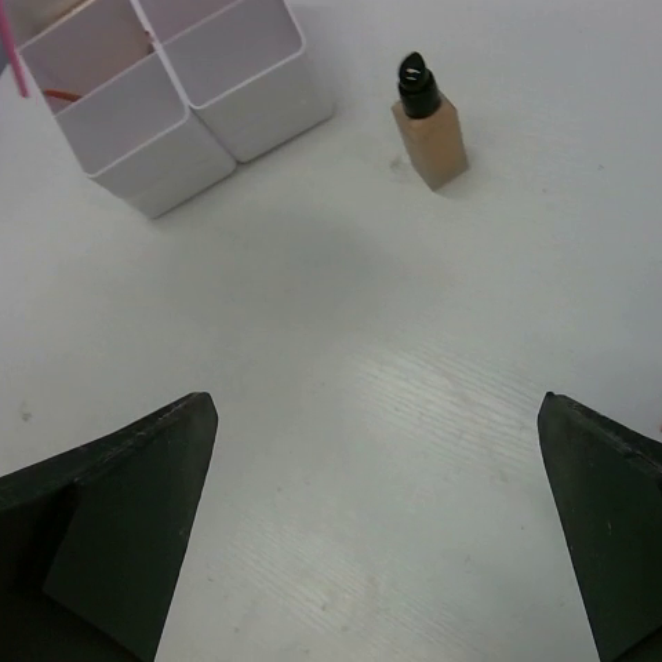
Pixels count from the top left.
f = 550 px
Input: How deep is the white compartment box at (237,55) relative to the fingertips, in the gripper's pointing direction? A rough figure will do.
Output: 13 inches
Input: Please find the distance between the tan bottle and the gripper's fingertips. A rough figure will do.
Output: 9 inches
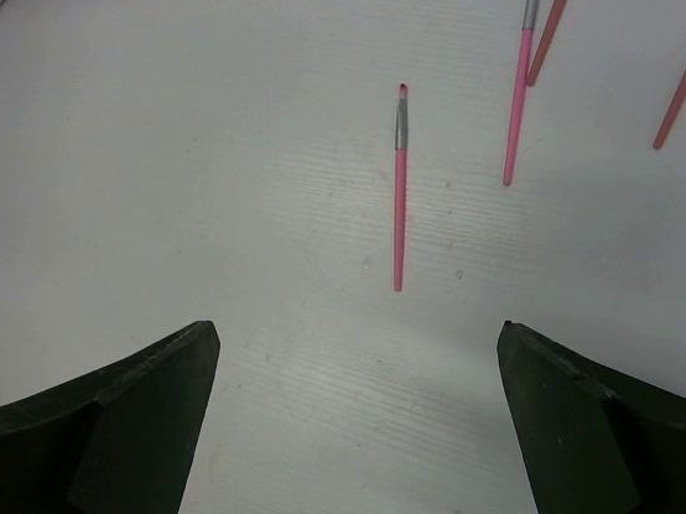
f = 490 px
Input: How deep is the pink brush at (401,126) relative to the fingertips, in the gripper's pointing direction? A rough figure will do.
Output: 6 inches
